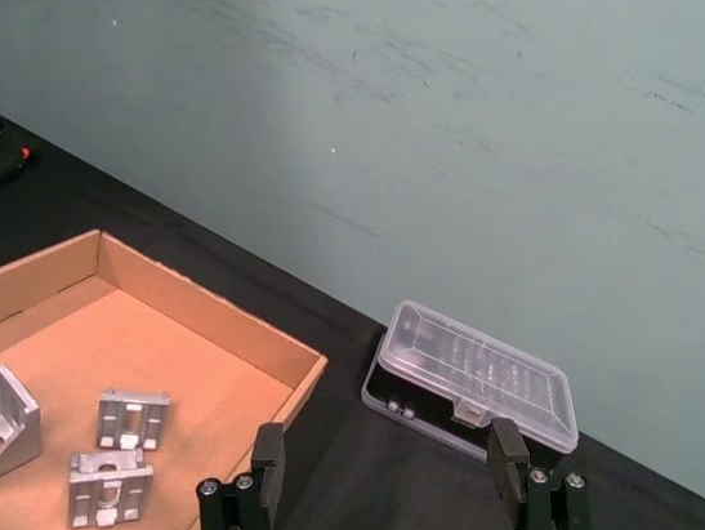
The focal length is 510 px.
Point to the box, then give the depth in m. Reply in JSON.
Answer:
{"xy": [215, 312], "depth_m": 0.369}

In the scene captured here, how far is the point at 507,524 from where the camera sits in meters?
0.34

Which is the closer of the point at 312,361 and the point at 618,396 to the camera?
the point at 312,361

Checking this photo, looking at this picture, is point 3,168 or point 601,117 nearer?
point 3,168

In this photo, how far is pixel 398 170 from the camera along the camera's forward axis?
0.70m

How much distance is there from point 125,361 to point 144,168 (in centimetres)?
61.1

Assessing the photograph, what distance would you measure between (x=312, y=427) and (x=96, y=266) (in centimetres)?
20.8

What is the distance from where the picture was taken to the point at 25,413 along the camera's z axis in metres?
0.24

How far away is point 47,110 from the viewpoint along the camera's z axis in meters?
0.90

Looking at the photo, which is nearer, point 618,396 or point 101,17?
point 618,396

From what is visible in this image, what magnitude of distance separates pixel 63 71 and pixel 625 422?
1046 millimetres

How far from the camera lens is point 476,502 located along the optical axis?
13.76 inches

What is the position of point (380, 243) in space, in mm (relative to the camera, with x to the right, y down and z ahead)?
(42, -32, 754)

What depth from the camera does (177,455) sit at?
293 mm

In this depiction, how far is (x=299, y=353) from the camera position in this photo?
1.180ft

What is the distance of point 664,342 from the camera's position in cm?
65.7

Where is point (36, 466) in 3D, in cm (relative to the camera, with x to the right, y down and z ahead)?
(-16.4, 10.4, 25.9)

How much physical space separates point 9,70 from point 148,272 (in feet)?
2.55
